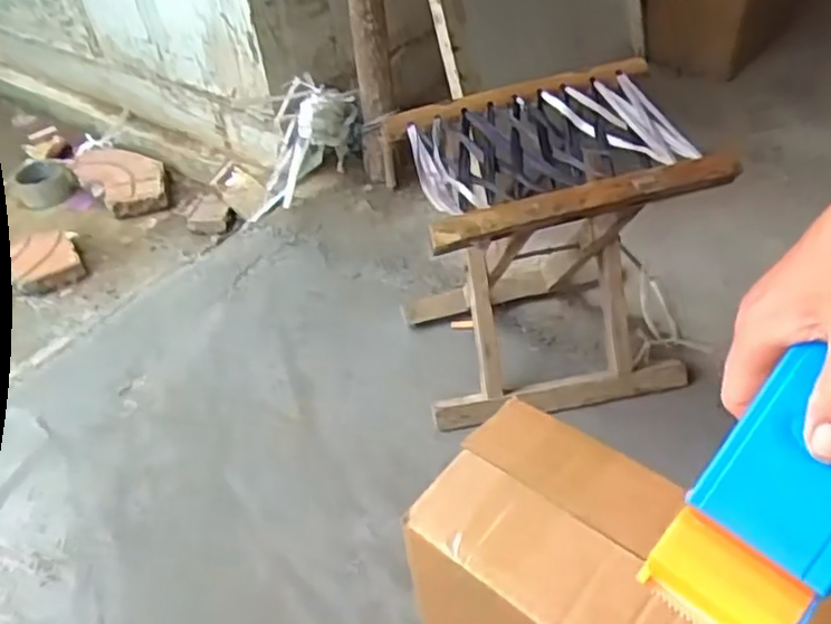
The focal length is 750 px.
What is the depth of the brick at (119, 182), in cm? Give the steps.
Endpoints: (71, 169), (166, 169)
Physical size ≈ 16.3 cm
Size in pixels = 166 − 71 = 95 px
Distance = focal length × physical size ÷ size in pixels = 750 × 16.3 ÷ 95 = 128.7 cm
